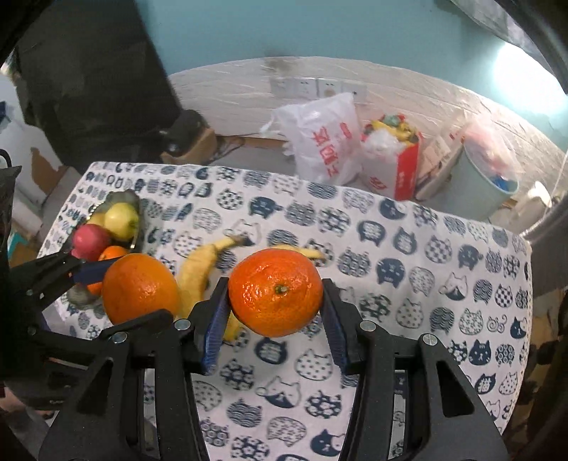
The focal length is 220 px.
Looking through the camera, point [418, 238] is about 244 millimetres away.
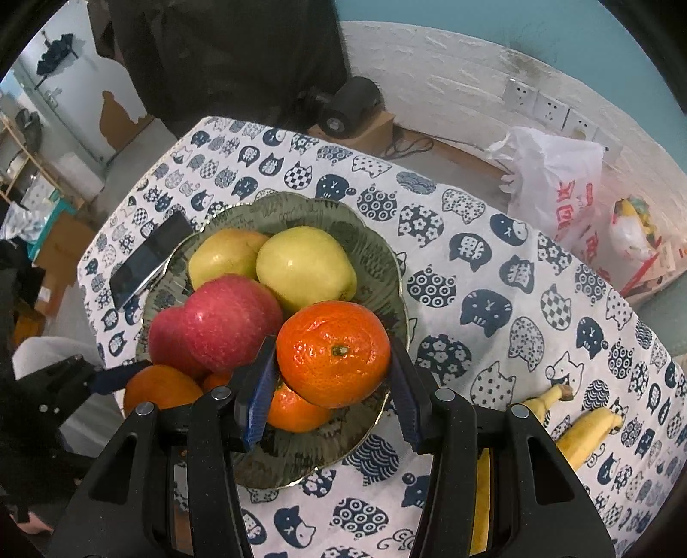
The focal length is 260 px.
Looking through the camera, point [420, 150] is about 761 millimetres away.
